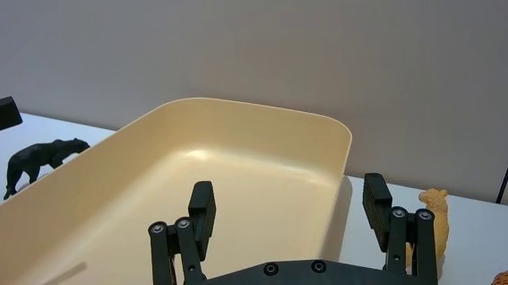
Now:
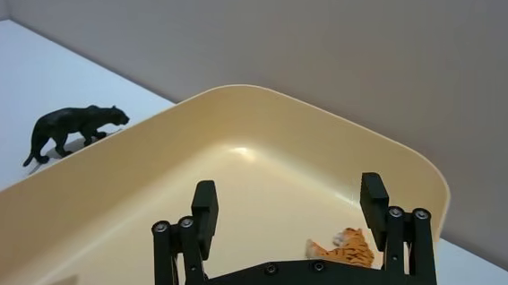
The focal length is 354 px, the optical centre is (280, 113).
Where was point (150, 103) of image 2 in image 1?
[103, 137]
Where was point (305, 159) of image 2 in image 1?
[249, 147]
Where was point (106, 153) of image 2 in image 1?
[89, 163]
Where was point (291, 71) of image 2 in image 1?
[224, 79]
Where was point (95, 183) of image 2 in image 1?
[84, 189]
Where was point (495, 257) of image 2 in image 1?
[399, 181]
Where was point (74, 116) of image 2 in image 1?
[44, 149]
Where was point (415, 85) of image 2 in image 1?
[315, 69]
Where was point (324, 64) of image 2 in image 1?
[249, 68]
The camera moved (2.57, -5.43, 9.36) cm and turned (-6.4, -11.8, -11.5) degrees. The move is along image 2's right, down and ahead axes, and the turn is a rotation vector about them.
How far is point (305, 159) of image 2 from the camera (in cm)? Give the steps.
In image 1: (249, 147)
Lens distortion: small
Corrected for the turn = (249, 147) rotated by (6.4, 11.8, 11.5) degrees = (320, 108)
Disparity in y = 108 - 159 = -51 px
Pixels from centre = 108 - 113 = -5 px
Depth = (focal length * move down - pixels from centre * move ahead) / disparity = (354 * (-5.43) - (-5) * 9.36) / (-51) = (-1922.22 - (-46.8)) / (-51) = -1875.42 / (-51) = 36.8 cm
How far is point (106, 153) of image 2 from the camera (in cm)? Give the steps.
In image 1: (89, 163)
Lens distortion: small
Corrected for the turn = (89, 163) rotated by (6.4, 11.8, 11.5) degrees = (173, 92)
Disparity in x = 173 - 106 = 67 px
Pixels from centre = 173 - 280 = -107 px
Depth = (focal length * move right - pixels from centre * move ahead) / disparity = (354 * 2.57 - (-107) * 9.36) / 67 = (909.78 - (-1001.52)) / 67 = 1911.3 / 67 = 28.5 cm
